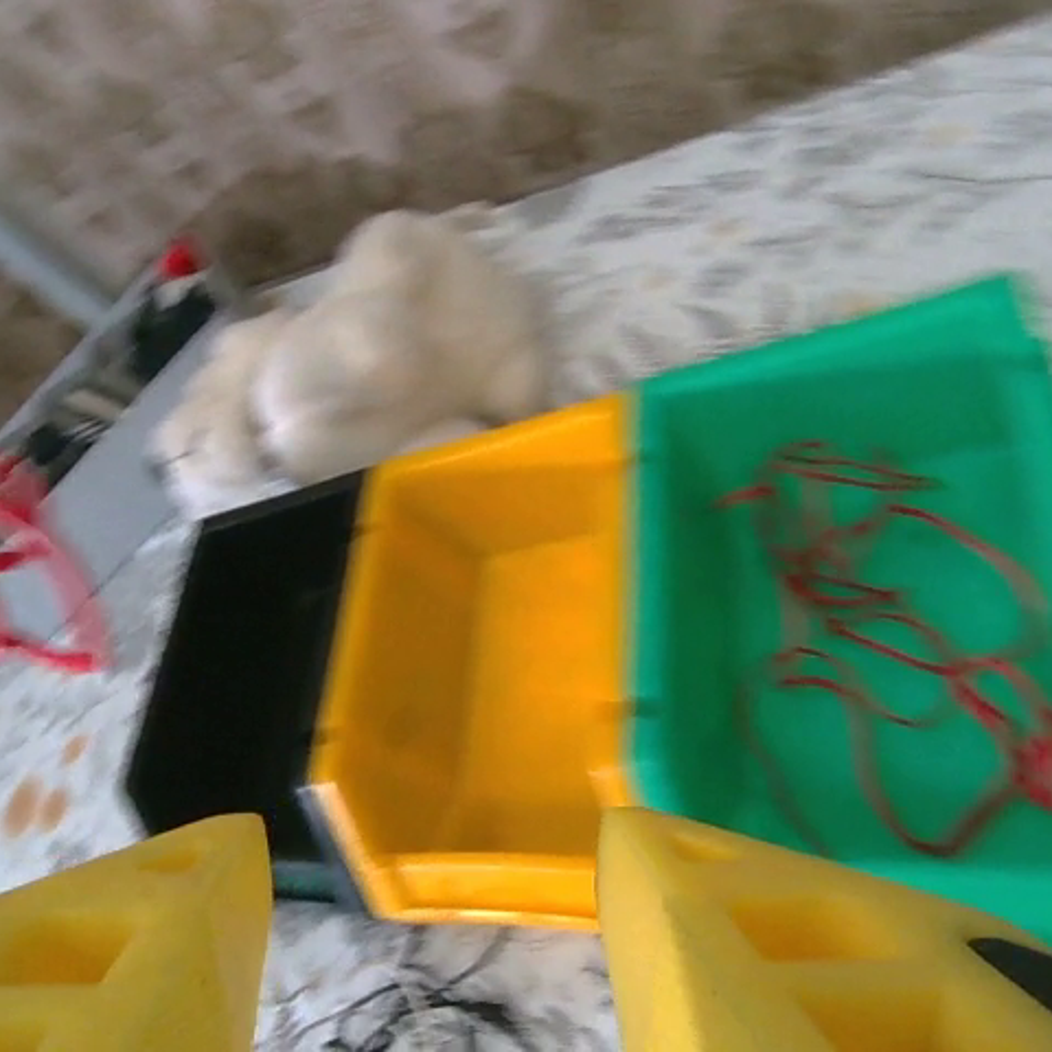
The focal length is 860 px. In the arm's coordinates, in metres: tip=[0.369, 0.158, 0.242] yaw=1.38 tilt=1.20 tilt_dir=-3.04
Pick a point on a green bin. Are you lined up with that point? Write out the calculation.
Green bin: pixel (858, 549)
Going straight down, the gripper lands at: (894, 1045)
Gap right in the image: about 0.038 m, ignoring height (the point only appears left of the landing spot because of the viewpoint)
Gap up in the image: about 0.151 m
Image right, in the arm's axes = (cos(yaw), sin(yaw)) = (cos(1.38), sin(1.38)) = (0.190, 0.982)
Image up, in the arm's axes = (-sin(yaw), cos(yaw)) = (-0.982, 0.190)
Move = gap right * image right + gap up * image up = 0.038 * (0.190, 0.982) + 0.151 * (-0.982, 0.190) = (-0.141, 0.066) m
Goal = tip + move = (0.369, 0.158) + (-0.141, 0.066) = (0.228, 0.224) m
Distance to move = sqrt((-0.141)^2 + 0.066^2) = 0.156 m
Lined up (within 0.02 m)? 0.156 >= 0.02, so no
